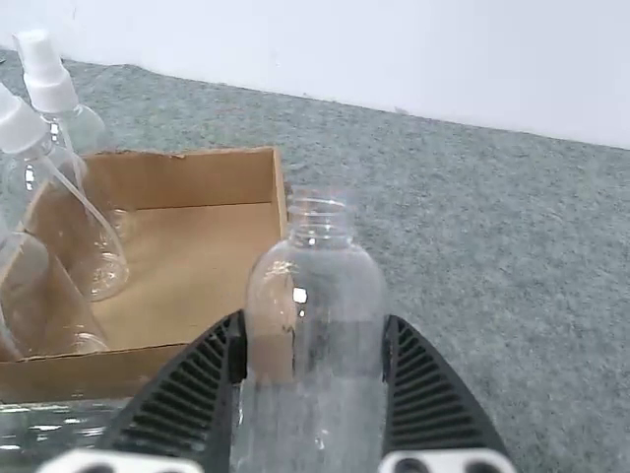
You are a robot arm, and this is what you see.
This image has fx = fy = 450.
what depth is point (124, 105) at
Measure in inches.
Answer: 13.9 in
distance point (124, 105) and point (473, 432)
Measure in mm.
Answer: 350 mm
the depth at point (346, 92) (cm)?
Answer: 34.8 cm
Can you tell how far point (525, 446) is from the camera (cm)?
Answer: 19.2 cm
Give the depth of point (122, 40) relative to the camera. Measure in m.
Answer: 0.374 m
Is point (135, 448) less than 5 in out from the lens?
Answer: yes
